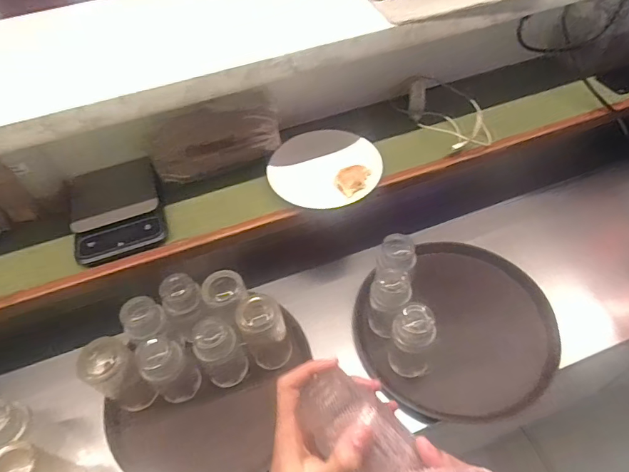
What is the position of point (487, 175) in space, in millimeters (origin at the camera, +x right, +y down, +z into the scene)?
(545, -191, 1327)

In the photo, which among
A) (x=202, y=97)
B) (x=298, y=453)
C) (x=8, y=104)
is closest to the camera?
(x=298, y=453)

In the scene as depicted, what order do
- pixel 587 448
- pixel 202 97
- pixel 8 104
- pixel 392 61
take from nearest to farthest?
1. pixel 202 97
2. pixel 8 104
3. pixel 392 61
4. pixel 587 448

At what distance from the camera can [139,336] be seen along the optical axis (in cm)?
67.8

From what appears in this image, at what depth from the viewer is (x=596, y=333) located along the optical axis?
1.54 metres

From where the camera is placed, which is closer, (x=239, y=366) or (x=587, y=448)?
(x=239, y=366)

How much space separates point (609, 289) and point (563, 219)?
0.29 meters

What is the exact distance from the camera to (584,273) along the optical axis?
148.5cm

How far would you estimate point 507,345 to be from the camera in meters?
0.76

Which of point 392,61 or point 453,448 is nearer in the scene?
point 392,61

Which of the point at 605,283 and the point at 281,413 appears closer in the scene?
the point at 281,413

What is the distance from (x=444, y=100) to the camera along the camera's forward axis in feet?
3.36

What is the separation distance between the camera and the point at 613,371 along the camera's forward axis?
4.775 feet

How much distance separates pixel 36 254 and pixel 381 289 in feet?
2.23

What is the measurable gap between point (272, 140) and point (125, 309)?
0.38m

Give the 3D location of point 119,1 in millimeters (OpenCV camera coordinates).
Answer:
(-342, -412, 739)

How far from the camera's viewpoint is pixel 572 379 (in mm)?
1479

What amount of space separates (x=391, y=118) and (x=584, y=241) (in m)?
0.93

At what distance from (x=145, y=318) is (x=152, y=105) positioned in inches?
13.08

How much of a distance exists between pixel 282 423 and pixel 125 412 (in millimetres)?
461

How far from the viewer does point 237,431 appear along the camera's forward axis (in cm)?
71.4

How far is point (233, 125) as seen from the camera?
75.4cm

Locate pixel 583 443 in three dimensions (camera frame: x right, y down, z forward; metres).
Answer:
(0.899, 0.694, 1.413)
